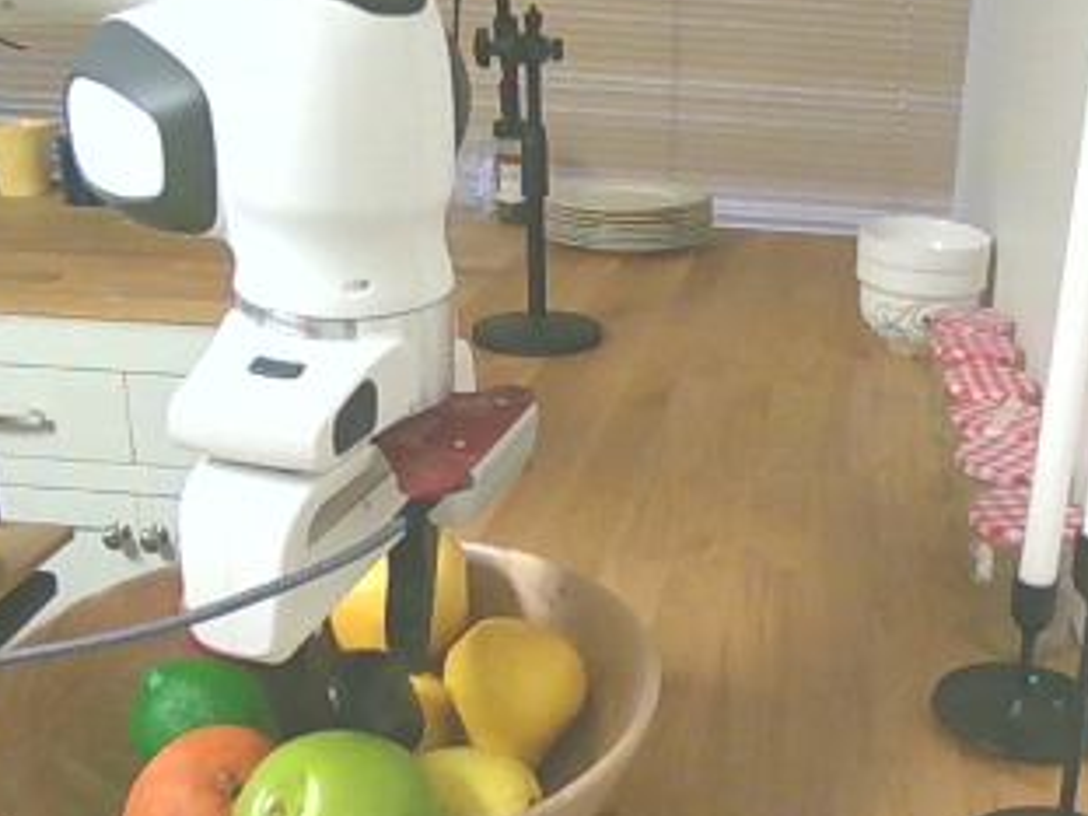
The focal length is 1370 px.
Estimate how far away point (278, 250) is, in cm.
51.9
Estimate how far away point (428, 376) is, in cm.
55.7
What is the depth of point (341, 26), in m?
0.487
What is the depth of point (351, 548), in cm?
57.2
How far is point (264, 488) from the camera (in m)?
0.504
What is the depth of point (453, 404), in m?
0.654
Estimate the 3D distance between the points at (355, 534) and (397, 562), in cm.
9.0
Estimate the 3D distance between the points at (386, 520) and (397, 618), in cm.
9.2
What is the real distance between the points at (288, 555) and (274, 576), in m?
0.016
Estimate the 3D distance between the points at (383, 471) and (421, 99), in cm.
16.7
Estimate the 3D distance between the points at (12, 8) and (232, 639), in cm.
36.8
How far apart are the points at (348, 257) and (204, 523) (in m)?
0.112
